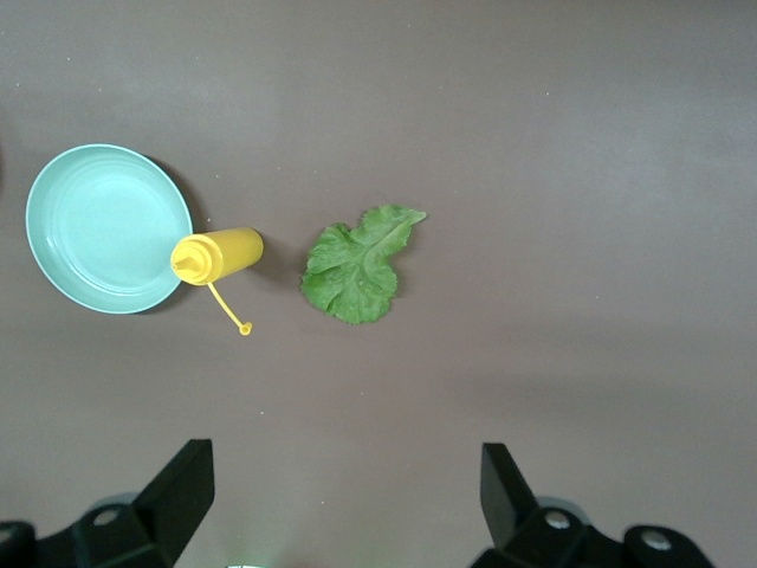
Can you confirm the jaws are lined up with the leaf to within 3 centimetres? no
